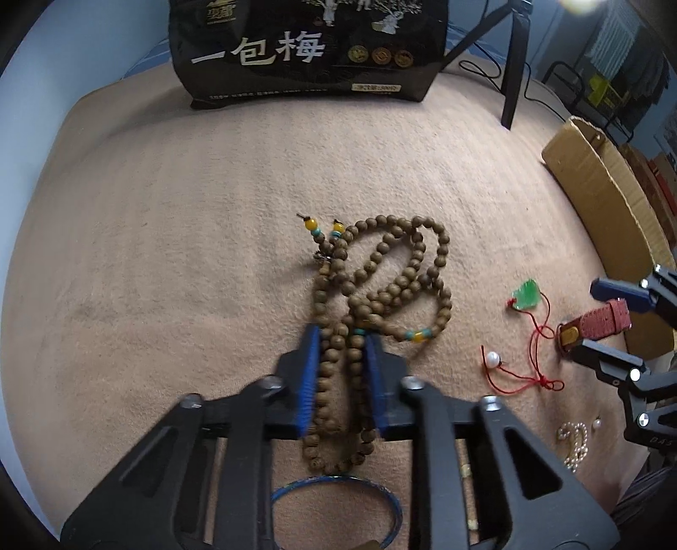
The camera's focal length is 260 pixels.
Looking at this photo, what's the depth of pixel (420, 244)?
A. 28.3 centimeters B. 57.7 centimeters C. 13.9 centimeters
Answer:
C
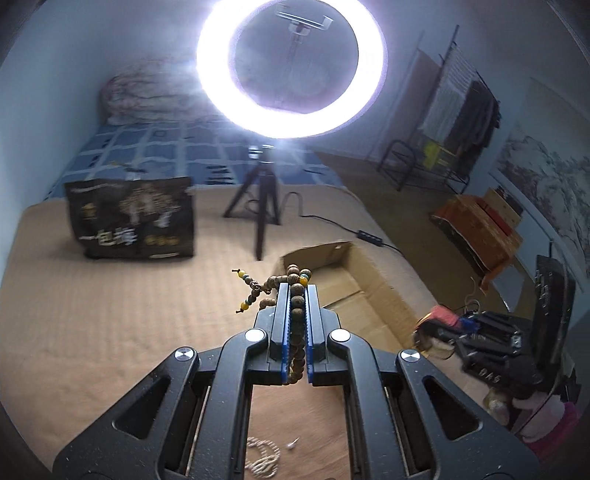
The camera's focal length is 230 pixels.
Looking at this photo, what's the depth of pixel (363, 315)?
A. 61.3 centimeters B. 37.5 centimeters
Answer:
B
